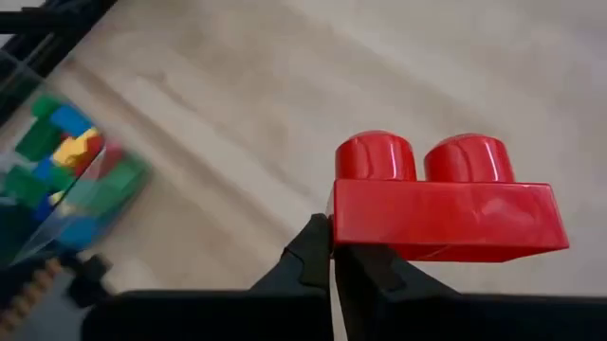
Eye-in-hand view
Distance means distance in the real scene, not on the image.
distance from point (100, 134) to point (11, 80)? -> 8.6 inches.
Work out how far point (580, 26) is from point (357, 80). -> 10.7 inches.
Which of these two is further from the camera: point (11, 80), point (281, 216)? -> Point (11, 80).
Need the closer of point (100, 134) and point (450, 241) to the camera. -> Point (450, 241).
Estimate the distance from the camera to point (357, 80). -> 15.2 inches.
